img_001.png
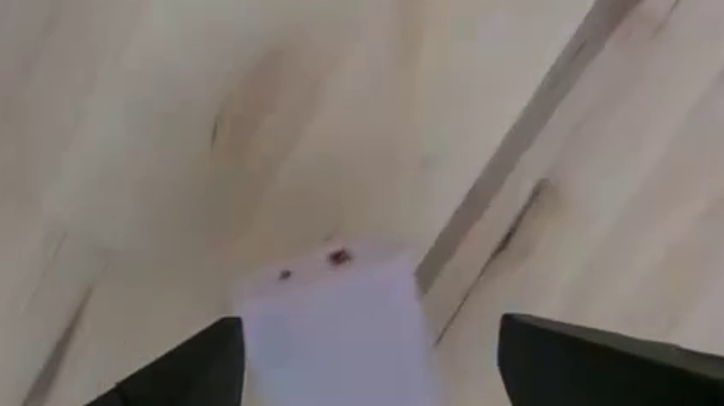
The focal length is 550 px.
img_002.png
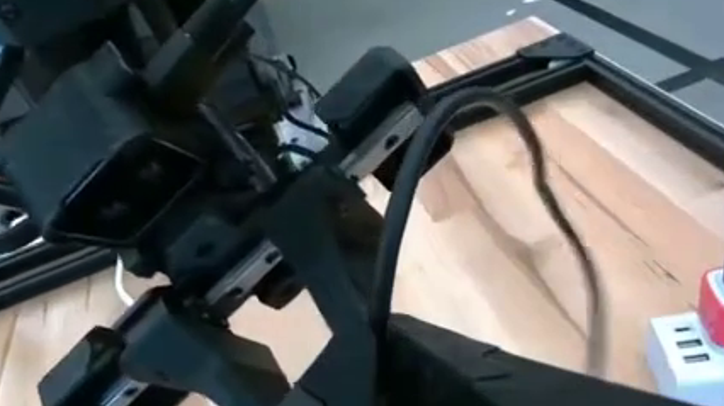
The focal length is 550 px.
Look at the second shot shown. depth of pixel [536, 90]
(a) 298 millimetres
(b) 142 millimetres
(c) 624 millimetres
c
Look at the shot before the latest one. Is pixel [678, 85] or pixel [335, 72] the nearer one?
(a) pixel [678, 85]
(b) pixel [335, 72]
b
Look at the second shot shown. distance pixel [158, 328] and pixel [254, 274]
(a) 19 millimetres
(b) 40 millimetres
b
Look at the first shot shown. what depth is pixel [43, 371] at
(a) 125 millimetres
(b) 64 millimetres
a
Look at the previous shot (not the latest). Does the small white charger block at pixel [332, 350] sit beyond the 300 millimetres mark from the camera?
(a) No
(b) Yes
a
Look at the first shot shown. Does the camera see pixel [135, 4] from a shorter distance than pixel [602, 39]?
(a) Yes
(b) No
a
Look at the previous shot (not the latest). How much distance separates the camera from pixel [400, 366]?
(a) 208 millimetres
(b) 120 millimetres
b
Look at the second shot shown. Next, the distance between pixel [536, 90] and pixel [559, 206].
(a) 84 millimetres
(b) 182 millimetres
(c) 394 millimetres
b
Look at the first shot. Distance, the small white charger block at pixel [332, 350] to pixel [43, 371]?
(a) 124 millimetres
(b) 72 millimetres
b
